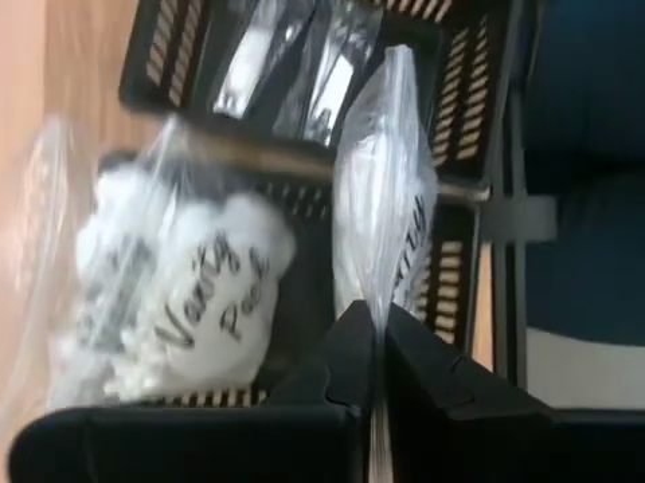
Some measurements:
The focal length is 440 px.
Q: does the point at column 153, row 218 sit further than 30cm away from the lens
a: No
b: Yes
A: a: No
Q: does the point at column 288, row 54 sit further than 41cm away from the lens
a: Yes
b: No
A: b: No
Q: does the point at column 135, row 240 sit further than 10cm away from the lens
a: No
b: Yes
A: b: Yes
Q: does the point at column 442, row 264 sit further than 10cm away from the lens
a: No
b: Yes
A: b: Yes
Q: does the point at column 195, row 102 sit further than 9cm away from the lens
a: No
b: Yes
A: b: Yes
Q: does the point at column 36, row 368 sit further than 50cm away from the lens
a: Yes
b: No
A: b: No
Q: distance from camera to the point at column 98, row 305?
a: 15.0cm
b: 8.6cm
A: a: 15.0cm
